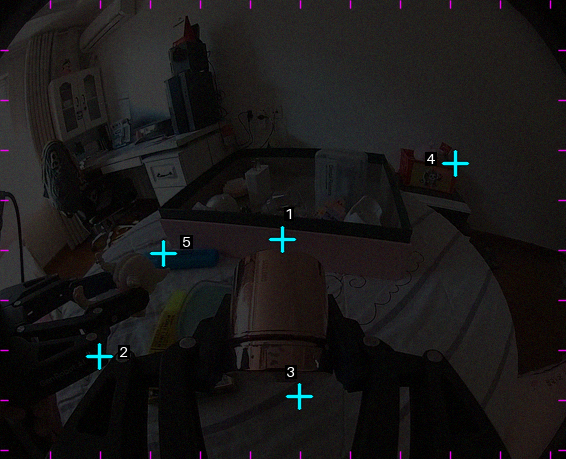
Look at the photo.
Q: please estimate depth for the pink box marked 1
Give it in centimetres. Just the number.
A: 21.2
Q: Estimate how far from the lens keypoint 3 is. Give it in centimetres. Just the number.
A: 12.1
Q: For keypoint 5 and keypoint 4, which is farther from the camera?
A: keypoint 4
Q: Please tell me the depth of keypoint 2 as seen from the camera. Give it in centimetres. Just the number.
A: 6.9
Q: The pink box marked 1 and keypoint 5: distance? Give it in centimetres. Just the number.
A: 14.6
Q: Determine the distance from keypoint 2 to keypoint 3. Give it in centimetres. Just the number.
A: 12.7
